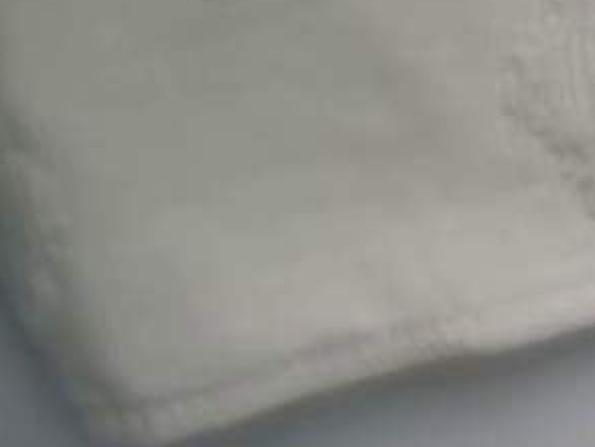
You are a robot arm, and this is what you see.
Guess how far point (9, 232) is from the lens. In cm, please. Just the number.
15.5

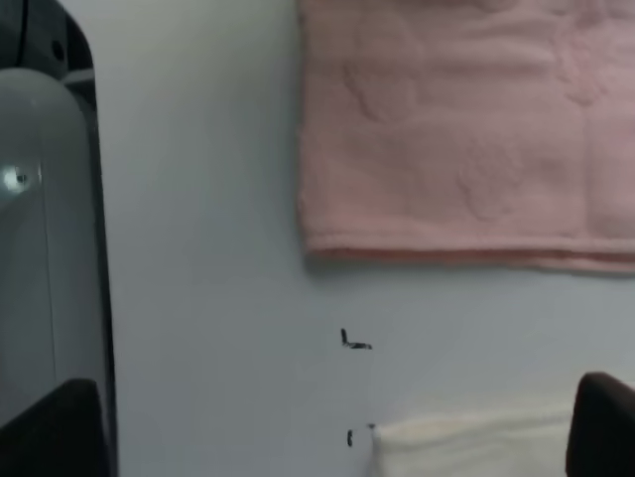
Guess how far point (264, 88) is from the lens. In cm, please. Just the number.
26.5

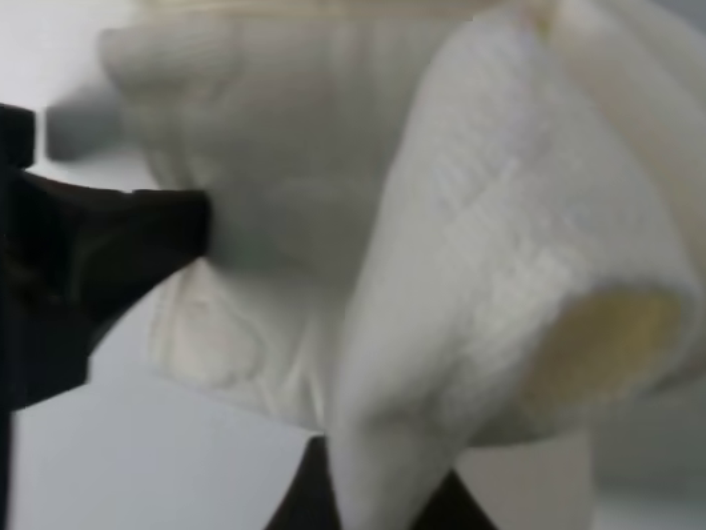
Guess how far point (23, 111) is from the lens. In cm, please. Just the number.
28.4

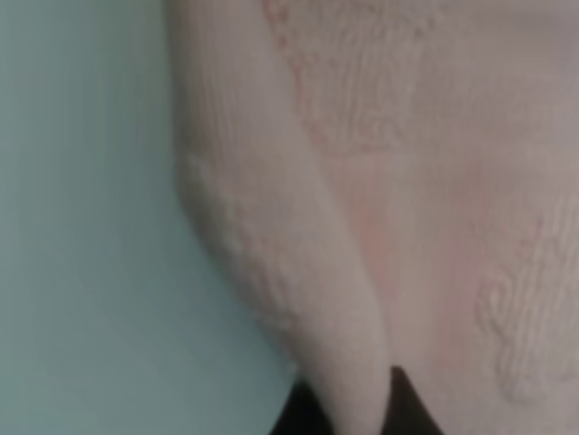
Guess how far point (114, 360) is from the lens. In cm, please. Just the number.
15.2

